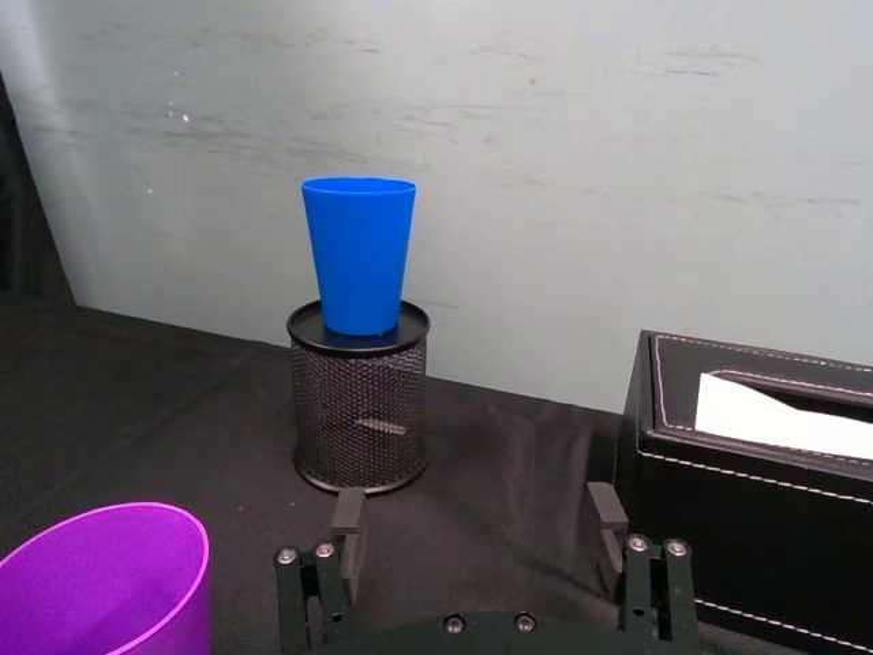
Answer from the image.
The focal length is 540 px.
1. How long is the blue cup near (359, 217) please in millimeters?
94
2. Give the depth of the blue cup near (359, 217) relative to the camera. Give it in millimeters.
270
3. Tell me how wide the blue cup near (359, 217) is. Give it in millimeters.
49
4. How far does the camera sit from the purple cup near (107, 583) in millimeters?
189
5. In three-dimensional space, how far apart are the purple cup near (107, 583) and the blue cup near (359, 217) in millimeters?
185
